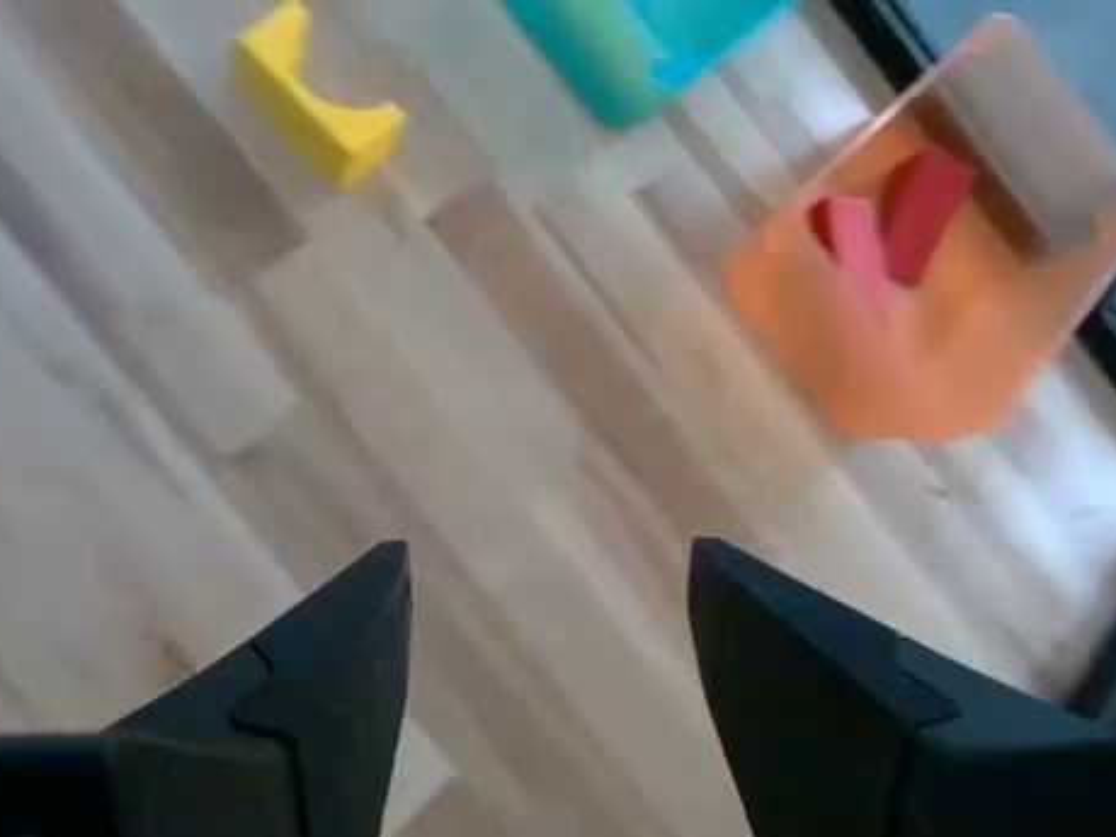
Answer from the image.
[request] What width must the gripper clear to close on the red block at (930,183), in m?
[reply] Roughly 0.037 metres.
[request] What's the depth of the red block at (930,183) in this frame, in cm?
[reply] Roughly 40.1 centimetres.
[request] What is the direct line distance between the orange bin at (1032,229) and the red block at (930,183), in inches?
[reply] Roughly 2.8 inches.
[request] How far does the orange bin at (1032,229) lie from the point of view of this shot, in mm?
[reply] Roughly 421 millimetres.
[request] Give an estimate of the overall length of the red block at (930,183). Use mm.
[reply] Roughly 66 millimetres.
